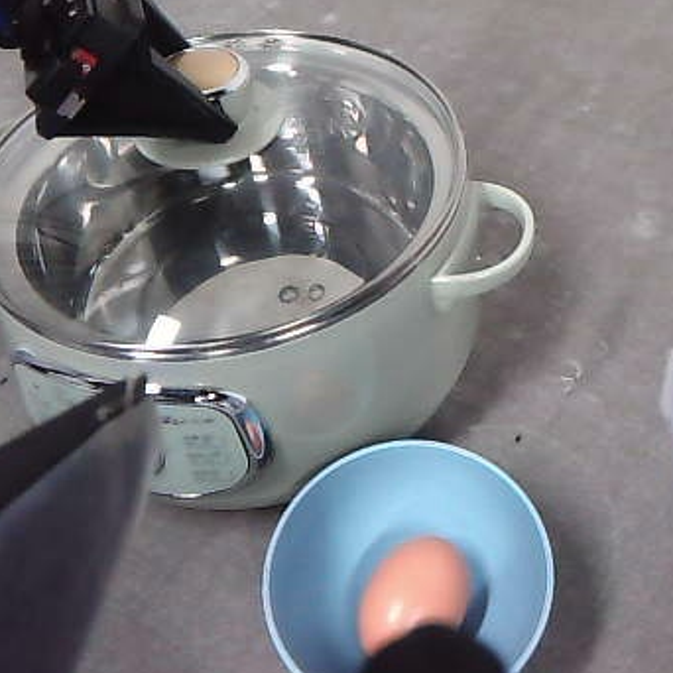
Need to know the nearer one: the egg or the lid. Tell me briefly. The egg, by the look of it.
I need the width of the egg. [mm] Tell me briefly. 34 millimetres or so.
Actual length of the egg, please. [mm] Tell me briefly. I'd say 51 millimetres.
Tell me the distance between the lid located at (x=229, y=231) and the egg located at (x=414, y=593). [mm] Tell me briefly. Roughly 238 millimetres.
